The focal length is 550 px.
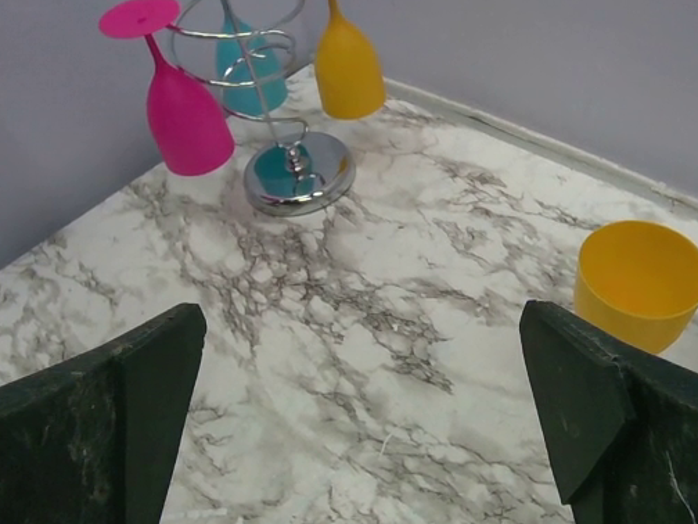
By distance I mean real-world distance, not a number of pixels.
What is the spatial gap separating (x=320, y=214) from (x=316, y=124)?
0.191 metres

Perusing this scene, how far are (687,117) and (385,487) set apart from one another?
48.0 centimetres

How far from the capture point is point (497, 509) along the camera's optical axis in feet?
1.406

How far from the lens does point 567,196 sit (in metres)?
0.624

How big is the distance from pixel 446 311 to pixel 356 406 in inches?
5.24

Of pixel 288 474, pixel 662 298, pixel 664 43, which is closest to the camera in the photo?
pixel 662 298

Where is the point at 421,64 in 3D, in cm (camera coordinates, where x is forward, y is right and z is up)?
(78.7, 10.7, 29.0)

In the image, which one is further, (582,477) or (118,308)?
(118,308)

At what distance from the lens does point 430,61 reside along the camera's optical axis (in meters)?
0.773

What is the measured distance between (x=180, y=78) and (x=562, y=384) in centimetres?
53.6

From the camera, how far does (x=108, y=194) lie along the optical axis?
0.818 m

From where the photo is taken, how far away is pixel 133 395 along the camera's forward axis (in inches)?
4.35

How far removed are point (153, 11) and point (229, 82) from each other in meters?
0.146

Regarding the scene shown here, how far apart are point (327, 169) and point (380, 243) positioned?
13.8 cm

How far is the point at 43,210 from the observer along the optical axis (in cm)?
76.3

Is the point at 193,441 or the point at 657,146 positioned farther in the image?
the point at 657,146

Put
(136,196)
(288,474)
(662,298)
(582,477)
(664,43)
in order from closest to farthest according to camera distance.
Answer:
(582,477) < (662,298) < (288,474) < (664,43) < (136,196)

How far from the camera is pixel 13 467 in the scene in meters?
0.076

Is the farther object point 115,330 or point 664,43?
point 115,330

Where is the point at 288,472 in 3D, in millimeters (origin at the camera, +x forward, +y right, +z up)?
(481, -52, -181)

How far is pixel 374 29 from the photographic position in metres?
0.816

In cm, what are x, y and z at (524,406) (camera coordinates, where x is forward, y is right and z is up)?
(47.6, 15.5, -12.8)

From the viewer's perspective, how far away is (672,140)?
575mm
